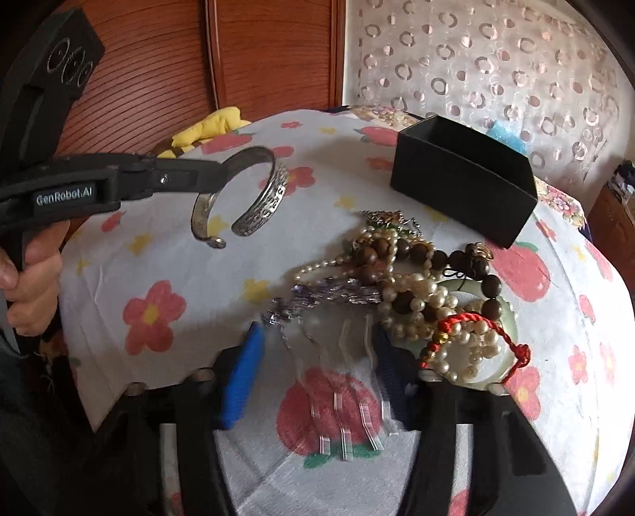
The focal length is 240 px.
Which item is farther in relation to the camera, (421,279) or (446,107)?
(446,107)

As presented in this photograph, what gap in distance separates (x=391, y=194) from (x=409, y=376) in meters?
0.17

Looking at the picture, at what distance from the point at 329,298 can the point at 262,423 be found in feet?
0.25

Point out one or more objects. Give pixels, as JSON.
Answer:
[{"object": "clear hair comb", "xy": [345, 401]}]

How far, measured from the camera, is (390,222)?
6.95 inches

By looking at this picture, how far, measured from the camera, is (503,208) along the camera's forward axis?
0.481 ft

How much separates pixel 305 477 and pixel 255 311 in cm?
9.5

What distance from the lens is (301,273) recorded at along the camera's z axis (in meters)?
0.15

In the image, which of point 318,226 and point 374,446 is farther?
point 318,226

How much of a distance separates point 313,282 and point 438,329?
77 mm

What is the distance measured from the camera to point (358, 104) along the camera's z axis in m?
1.91

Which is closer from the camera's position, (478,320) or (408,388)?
(408,388)

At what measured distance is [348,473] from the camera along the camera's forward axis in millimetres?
82

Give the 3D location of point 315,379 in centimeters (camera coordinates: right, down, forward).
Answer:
(-0.1, 5.5, 11.3)

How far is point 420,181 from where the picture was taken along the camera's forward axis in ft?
0.61

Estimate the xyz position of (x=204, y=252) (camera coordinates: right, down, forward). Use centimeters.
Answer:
(-8.2, -1.1, 16.6)

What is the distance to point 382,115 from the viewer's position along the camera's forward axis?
3.626ft

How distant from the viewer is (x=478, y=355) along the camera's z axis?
4.01 inches
